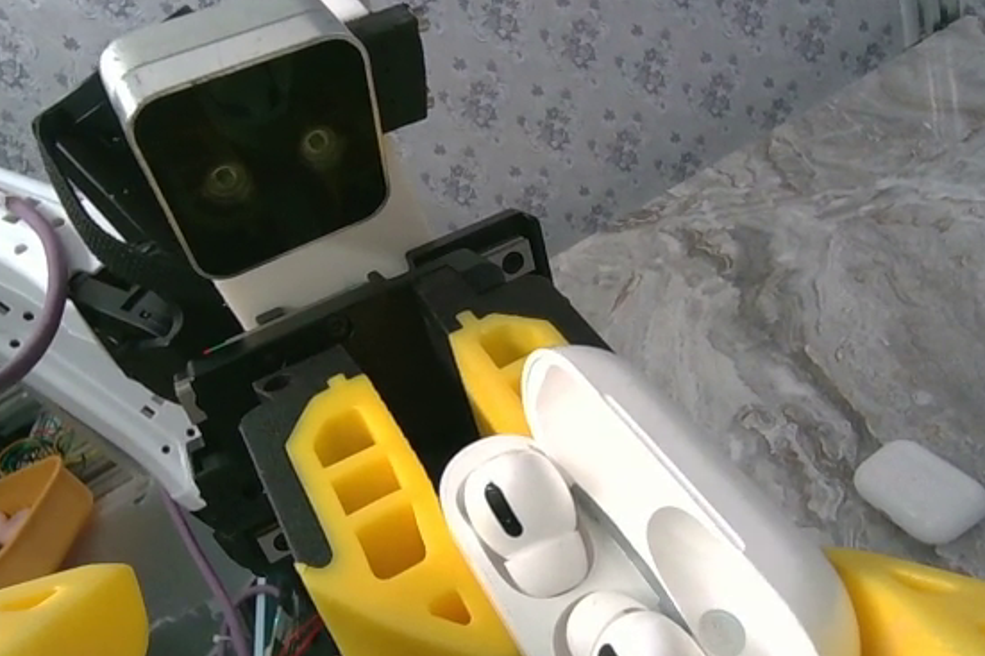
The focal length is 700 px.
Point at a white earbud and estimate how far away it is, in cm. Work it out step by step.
Pixel: (517, 496)
Edge pixels: (491, 459), (569, 587)
Span in the image = sqrt((569 - 491)**2 + (587 - 459)**2) = 150 px
Actual span ~ 2.0 cm
Depth = focal length * actual span / span in the image = 700 * 2.0 / 150 = 9.3 cm
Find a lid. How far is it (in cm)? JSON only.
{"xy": [612, 451], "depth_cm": 9.0}
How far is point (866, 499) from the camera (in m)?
0.403
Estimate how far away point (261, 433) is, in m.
0.129
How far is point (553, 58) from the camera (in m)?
0.699
